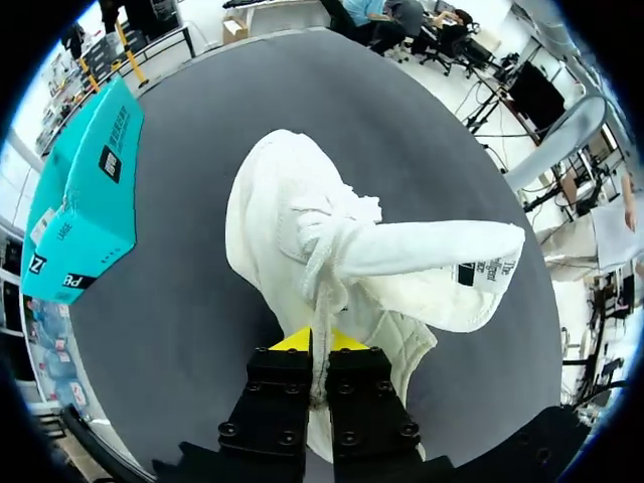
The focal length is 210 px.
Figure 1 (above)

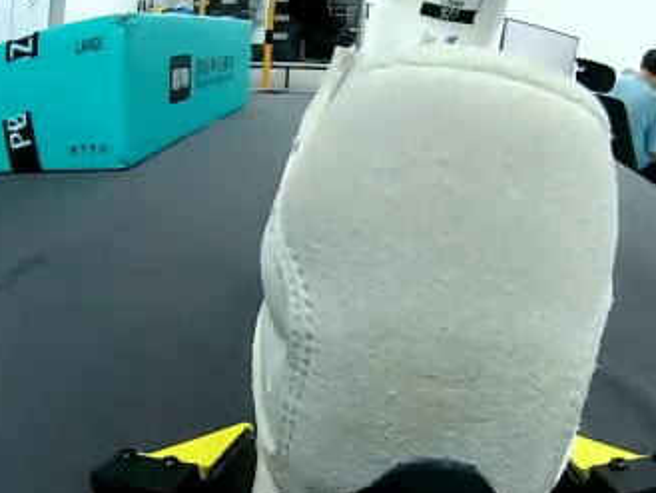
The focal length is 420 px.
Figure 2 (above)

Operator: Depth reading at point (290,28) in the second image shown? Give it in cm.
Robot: 245.3 centimeters
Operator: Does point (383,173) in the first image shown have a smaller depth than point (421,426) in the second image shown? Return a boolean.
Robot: false
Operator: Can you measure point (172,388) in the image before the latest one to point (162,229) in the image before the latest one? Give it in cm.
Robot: 22.7 centimeters
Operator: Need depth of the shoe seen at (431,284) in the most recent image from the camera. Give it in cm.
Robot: 5.9 centimeters
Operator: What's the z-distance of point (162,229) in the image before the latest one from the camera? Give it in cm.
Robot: 24.6 centimeters
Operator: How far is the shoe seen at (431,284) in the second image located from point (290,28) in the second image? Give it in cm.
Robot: 278.7 centimeters
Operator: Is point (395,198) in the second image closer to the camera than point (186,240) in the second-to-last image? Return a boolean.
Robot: true
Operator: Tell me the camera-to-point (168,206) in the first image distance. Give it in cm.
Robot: 25.6 centimeters
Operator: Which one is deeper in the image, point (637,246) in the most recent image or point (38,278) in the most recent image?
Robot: point (637,246) in the most recent image
